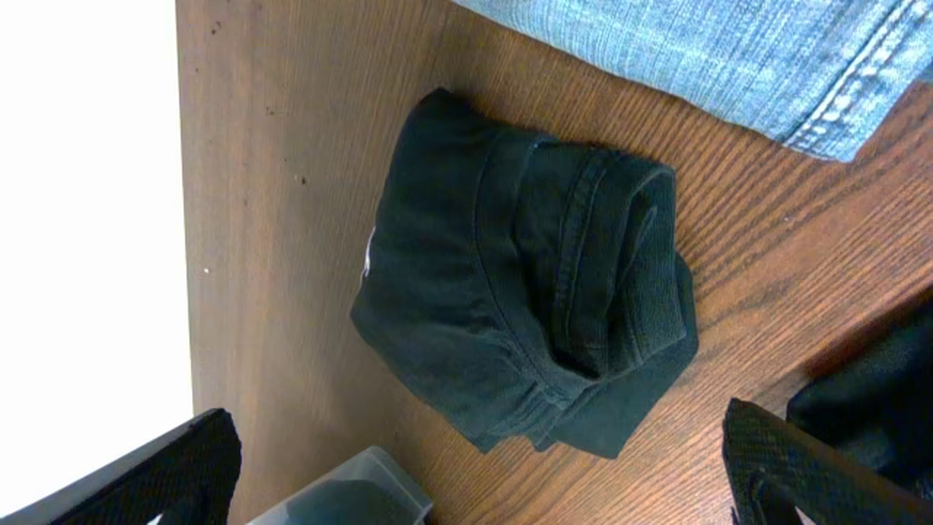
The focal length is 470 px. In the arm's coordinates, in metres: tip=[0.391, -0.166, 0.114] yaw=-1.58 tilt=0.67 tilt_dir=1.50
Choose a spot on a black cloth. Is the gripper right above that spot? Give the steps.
Black cloth: pixel (860, 409)
Going straight down, the gripper lands at: (640, 274)
Offset right in the image ≈ 0.070 m
Offset up in the image ≈ -0.030 m
Image right, in the arm's axes = (cos(yaw), sin(yaw)) = (cos(-1.58), sin(-1.58)) = (-0.009, -1.000)
Image up, in the arm's axes = (-sin(yaw), cos(yaw)) = (1.000, -0.009)
Move = offset right * image right + offset up * image up = 0.070 * (-0.009, -1.000) + (-0.030) * (1.000, -0.009) = (-0.031, -0.070) m
New position = tip + move = (0.391, -0.166) + (-0.031, -0.070) = (0.360, -0.236) m
Distance to move = sqrt((-0.031)^2 + (-0.070)^2) = 0.077 m
Lined up (within 0.02 m)? 0.077 >= 0.02, so no
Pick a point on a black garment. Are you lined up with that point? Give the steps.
Black garment: pixel (522, 308)
Going straight down, the gripper lands at: (640, 274)
Offset right in the image ≈ -0.040 m
Offset up in the image ≈ -0.020 m
Image right, in the arm's axes = (cos(yaw), sin(yaw)) = (cos(-1.58), sin(-1.58)) = (-0.009, -1.000)
Image up, in the arm's axes = (-sin(yaw), cos(yaw)) = (1.000, -0.009)
Move = offset right * image right + offset up * image up = -0.040 * (-0.009, -1.000) + (-0.020) * (1.000, -0.009) = (-0.020, 0.040) m
New position = tip + move = (0.391, -0.166) + (-0.020, 0.040) = (0.371, -0.126) m
Distance to move = sqrt((-0.020)^2 + 0.040^2) = 0.045 m
Lined up (within 0.02 m)? 0.045 >= 0.02, so no
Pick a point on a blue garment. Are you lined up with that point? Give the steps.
Blue garment: pixel (798, 67)
Going straight down, the gripper lands at: (640, 274)
Offset right in the image ≈ 0.032 m
Offset up in the image ≈ 0.069 m
Image right, in the arm's axes = (cos(yaw), sin(yaw)) = (cos(-1.58), sin(-1.58)) = (-0.009, -1.000)
Image up, in the arm's axes = (-sin(yaw), cos(yaw)) = (1.000, -0.009)
Move = offset right * image right + offset up * image up = 0.032 * (-0.009, -1.000) + 0.069 * (1.000, -0.009) = (0.069, -0.033) m
New position = tip + move = (0.391, -0.166) + (0.069, -0.033) = (0.460, -0.199) m
Distance to move = sqrt(0.069^2 + (-0.033)^2) = 0.076 m
Lined up (within 0.02 m)? 0.076 >= 0.02, so no
